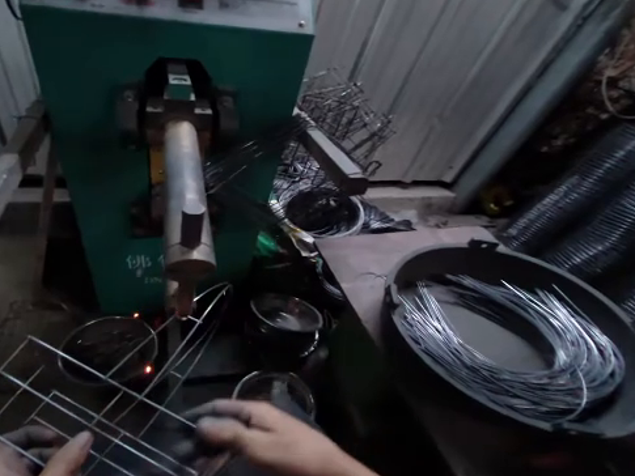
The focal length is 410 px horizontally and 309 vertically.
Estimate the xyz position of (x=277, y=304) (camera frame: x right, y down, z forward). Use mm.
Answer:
(-113, 230, 1114)

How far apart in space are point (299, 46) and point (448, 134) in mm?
1250

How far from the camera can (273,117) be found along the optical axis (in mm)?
607

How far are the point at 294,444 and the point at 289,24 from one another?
0.59 metres

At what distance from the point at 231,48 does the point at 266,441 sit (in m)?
0.56

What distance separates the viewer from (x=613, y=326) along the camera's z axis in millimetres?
763

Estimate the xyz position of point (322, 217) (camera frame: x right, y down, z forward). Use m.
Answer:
(0.008, -0.085, 1.247)

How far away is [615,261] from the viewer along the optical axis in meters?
1.59

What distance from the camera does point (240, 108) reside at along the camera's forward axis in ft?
1.86

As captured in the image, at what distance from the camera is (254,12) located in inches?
19.16

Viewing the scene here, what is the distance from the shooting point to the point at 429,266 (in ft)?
2.69

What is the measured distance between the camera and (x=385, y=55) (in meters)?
1.22

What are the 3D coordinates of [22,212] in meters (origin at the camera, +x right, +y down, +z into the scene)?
(-1.062, -0.121, 1.364)

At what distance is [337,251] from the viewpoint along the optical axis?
0.86m

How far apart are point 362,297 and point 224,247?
288 millimetres

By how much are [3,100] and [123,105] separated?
866 millimetres

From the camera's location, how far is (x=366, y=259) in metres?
0.84

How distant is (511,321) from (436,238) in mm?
301
